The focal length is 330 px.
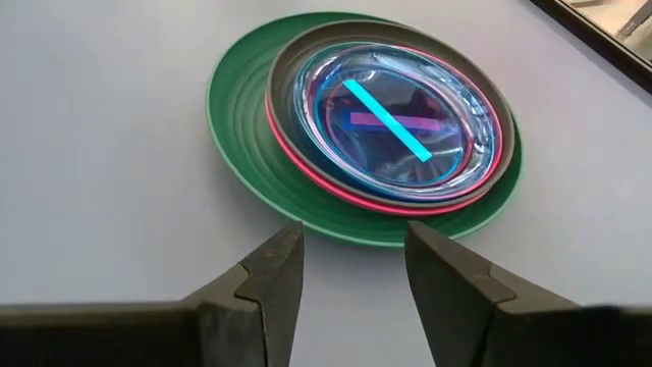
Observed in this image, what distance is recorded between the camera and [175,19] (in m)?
0.352

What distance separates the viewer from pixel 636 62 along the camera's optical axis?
0.425 m

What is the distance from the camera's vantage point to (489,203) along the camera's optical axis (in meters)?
0.242

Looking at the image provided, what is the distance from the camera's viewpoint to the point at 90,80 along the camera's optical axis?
288 millimetres

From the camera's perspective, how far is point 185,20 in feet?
1.159

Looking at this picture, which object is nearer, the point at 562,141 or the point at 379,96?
the point at 379,96

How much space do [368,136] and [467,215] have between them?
9.3cm

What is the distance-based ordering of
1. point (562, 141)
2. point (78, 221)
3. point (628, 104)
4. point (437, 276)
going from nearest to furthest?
point (437, 276), point (78, 221), point (562, 141), point (628, 104)

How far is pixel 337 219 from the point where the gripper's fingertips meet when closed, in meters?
0.114

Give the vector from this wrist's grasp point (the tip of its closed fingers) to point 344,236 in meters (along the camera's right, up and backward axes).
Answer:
(0.001, -0.013, -0.097)

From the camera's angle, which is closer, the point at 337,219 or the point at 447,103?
the point at 337,219

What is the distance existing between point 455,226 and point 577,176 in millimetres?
181

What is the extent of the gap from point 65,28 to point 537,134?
0.486 meters

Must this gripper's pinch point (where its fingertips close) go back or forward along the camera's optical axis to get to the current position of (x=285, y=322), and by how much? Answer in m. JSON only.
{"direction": "back", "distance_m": 0.034}

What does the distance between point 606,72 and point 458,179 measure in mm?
359

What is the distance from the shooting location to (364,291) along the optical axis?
226mm

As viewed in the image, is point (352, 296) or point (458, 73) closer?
point (352, 296)

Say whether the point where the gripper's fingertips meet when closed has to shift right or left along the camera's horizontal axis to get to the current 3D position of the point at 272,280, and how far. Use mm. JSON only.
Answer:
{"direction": "left", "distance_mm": 21}

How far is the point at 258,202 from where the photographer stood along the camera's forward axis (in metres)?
0.250

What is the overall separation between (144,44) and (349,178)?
10.10 inches

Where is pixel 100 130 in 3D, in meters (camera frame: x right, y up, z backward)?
(-0.180, 0.043, -0.261)

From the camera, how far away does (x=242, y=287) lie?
0.063 m

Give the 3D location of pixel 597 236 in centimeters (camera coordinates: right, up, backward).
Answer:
(23.5, -4.4, -28.3)

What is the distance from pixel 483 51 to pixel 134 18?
40.3cm

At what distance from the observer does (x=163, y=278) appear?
21.1 cm

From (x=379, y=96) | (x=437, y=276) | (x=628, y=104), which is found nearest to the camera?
(x=437, y=276)

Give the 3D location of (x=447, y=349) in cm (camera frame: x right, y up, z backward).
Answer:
(2.9, -3.9, -7.9)
